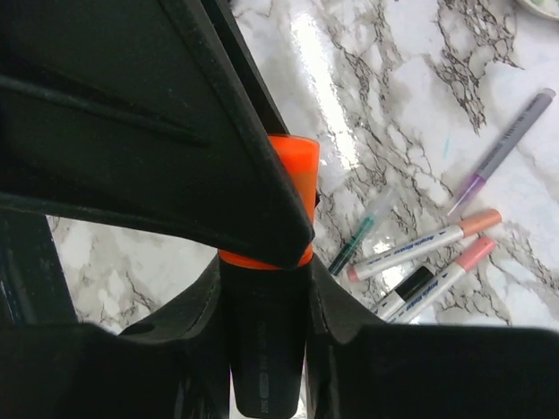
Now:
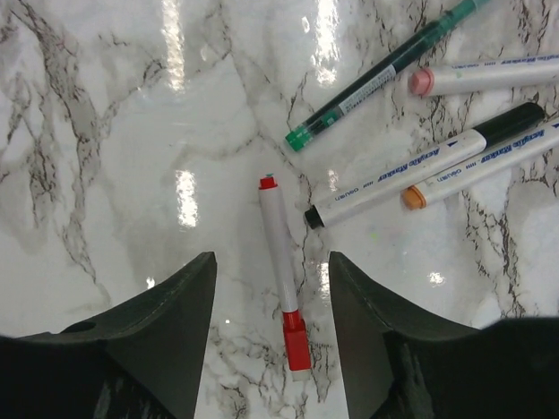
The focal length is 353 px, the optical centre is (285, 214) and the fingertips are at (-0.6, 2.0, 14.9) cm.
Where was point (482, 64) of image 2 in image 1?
[383, 257]
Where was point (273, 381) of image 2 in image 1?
out of view
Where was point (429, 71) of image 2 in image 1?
[354, 269]
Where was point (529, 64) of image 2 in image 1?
[410, 250]
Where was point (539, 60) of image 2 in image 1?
[415, 245]
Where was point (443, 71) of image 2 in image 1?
[361, 268]
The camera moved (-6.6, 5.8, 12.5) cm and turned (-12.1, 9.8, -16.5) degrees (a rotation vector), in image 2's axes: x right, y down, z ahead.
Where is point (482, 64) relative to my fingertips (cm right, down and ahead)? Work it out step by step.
Same point in image 1: (383, 257)
Lens distortion: small
Corrected for the turn = (383, 257) rotated by (12.1, -9.8, 16.5) degrees = (315, 199)
Shift in x = 315 - 482 = -167 px
Pixels from centre = 315 - 285 = 30 px
Depth = (focal length * move right - pixels from centre * move ahead) / shift = (353 * (-6.6) - 30 * 12.5) / (-167) = (-2329.8 - 375) / (-167) = -2704.8 / (-167) = 16.2 cm
Right of the camera ≈ 9.2 cm
Down from the camera ≈ -6.9 cm
Offset = (right, down, depth) - fingertips = (9.2, -6.9, 16.2) - (-0.6, 2.0, 14.9) = (9.8, -8.9, 1.3) cm
Would the fingertips close on that exact spot? no
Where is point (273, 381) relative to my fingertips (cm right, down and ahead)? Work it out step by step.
Same point in image 1: out of view, so can't triangulate
Depth ≈ 20.6 cm
Right of the camera ≈ -0.7 cm
Down from the camera ≈ 9.9 cm
Offset = (right, down, depth) - fingertips = (-0.7, 9.9, 20.6) - (-0.6, 2.0, 14.9) = (-0.1, 7.9, 5.7) cm
Would the fingertips close on that exact spot? no
